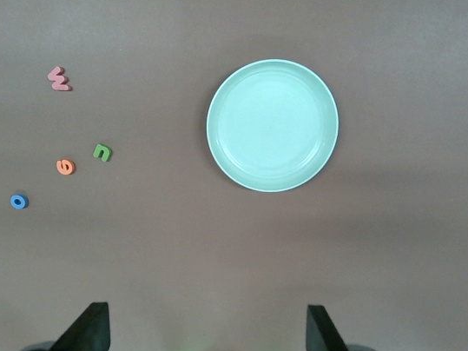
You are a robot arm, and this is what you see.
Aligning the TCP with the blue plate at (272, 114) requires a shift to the right.
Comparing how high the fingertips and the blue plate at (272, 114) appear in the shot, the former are lower.
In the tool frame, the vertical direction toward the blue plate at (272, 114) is up.
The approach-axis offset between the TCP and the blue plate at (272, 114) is 375 mm.
